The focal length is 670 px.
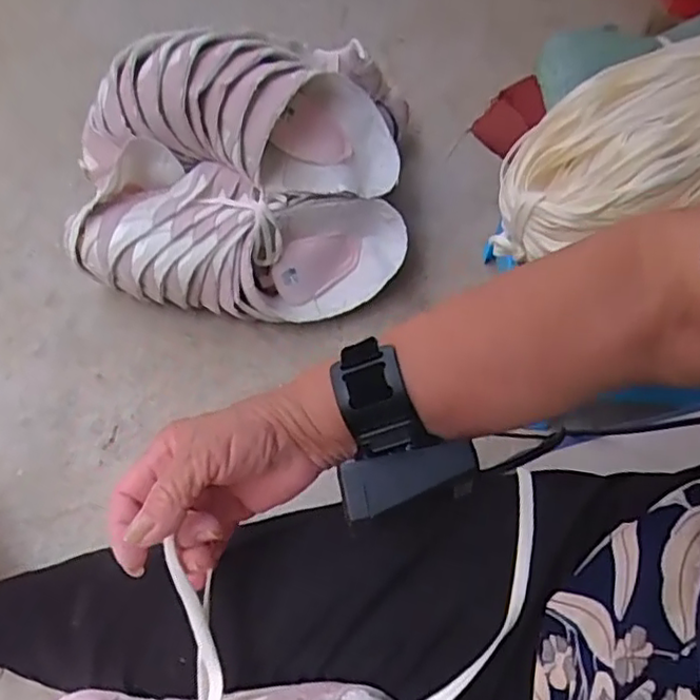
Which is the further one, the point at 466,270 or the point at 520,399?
the point at 466,270

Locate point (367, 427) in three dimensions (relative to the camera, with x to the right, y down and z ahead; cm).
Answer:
(0.9, 4.0, 34.3)

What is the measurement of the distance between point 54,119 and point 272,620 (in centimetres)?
96.6

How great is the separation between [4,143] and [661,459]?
43.26 inches

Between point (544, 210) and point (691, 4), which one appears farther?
point (691, 4)

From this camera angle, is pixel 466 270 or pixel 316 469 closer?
pixel 316 469

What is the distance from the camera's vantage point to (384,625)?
39.4 cm

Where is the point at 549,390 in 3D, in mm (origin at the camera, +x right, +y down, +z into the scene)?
(95, 19, 318)

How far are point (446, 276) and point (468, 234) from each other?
150 millimetres

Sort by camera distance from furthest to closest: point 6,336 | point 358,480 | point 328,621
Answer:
1. point 6,336
2. point 328,621
3. point 358,480

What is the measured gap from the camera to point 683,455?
1.582 feet

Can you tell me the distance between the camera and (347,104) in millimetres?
899

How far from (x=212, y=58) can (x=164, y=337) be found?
368 mm

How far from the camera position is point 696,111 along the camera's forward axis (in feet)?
1.962

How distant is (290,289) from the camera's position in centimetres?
89.0

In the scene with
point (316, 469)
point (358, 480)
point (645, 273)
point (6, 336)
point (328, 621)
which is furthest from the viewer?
point (6, 336)

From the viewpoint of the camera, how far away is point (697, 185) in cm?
56.4

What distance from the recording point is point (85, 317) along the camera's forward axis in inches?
37.12

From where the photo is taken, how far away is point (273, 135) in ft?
2.750

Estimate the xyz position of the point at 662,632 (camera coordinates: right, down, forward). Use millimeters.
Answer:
(134, 121, 286)

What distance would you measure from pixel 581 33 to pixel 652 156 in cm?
21.8

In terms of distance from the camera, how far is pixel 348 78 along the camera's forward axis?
3.033 feet

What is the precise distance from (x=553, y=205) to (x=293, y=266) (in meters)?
0.399
